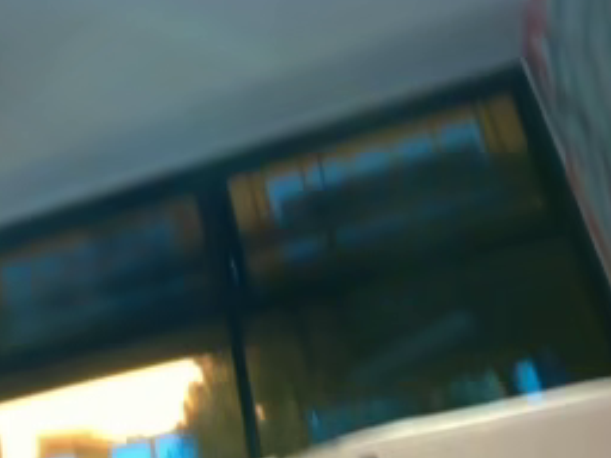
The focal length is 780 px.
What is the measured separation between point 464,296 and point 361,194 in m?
0.532

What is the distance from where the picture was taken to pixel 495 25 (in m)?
2.727

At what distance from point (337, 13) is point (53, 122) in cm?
112.2

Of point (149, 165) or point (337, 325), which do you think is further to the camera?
point (149, 165)

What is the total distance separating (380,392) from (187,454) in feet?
2.392

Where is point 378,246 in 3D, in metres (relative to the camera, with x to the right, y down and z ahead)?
(0.248, 0.067, 2.849)

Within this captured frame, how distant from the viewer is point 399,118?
3.003m

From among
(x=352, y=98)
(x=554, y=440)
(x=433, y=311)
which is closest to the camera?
(x=554, y=440)

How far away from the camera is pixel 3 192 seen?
3161 millimetres

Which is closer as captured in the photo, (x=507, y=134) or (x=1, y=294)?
(x=507, y=134)

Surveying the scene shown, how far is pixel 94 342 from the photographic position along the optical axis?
9.814 feet

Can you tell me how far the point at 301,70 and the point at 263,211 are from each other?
0.551 m

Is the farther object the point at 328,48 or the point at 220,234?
the point at 220,234

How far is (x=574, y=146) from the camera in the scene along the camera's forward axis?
2457 millimetres

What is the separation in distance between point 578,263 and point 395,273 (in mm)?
580

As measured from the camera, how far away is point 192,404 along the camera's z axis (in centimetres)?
281.0

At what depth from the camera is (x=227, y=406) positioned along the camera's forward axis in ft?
9.106

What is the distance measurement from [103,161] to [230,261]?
673 mm

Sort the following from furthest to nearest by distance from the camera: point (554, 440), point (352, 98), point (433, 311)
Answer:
point (352, 98), point (433, 311), point (554, 440)

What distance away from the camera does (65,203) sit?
128.60 inches

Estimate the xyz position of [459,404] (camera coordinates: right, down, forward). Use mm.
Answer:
(487, 571, 2591)

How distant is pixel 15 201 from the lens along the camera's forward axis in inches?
127.16

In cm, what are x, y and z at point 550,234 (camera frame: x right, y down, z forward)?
(78.6, 2.5, 270.6)
